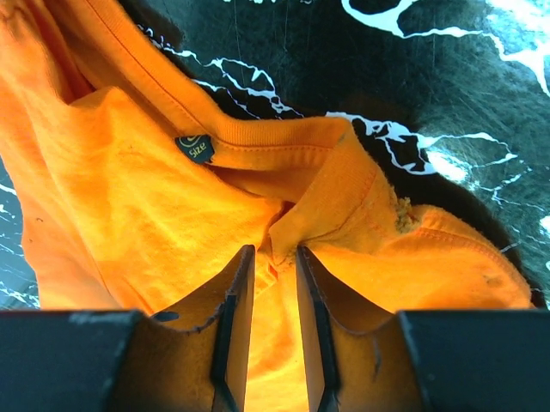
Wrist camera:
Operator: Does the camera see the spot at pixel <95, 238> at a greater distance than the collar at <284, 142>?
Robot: yep
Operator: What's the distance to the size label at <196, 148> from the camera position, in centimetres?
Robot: 14.0 centimetres
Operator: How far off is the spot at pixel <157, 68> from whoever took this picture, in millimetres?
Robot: 134 millimetres
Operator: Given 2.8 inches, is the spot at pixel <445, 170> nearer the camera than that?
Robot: nope
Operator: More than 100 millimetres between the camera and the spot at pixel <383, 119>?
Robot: yep
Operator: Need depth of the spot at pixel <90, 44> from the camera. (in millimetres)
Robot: 134 millimetres
